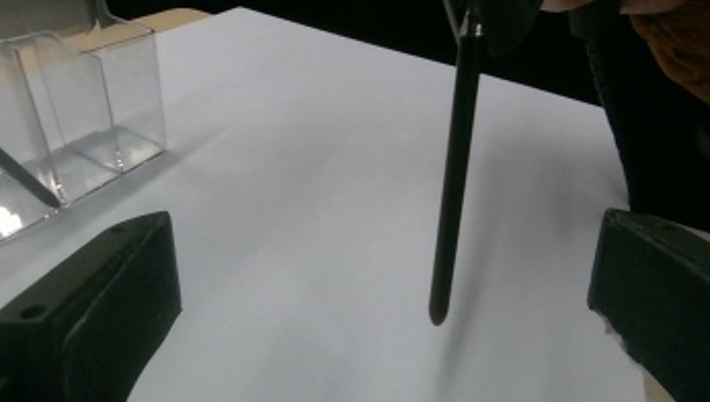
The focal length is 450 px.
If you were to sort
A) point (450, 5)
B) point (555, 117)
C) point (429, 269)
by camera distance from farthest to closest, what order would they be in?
1. point (555, 117)
2. point (429, 269)
3. point (450, 5)

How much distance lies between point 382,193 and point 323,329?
12.2 centimetres

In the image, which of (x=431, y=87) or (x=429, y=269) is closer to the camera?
(x=429, y=269)

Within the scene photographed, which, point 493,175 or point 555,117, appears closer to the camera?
point 493,175

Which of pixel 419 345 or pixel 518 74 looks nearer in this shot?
pixel 419 345

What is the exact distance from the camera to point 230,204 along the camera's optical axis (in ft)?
0.918

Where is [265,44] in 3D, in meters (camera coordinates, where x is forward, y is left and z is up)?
(0.506, 0.103, 0.181)

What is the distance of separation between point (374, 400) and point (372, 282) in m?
0.069

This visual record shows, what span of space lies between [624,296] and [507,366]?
0.152 meters

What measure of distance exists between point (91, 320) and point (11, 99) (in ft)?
0.657

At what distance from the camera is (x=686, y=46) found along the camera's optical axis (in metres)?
0.237

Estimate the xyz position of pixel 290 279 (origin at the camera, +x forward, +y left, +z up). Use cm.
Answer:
(23.8, 3.5, -4.2)

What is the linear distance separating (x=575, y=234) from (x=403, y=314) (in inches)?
5.92

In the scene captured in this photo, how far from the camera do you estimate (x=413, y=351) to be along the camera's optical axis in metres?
0.215

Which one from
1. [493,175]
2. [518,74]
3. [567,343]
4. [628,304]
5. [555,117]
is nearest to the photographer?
[628,304]

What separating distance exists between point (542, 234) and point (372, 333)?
0.149m

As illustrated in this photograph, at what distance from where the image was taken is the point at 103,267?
0.210ft

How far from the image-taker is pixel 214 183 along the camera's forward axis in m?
0.293

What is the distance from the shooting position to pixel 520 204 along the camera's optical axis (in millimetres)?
328

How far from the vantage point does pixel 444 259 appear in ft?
0.535

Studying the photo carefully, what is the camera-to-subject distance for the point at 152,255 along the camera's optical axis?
0.075m

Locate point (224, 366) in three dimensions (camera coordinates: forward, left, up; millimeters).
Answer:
(194, 57, -73)

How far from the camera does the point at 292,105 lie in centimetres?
39.6
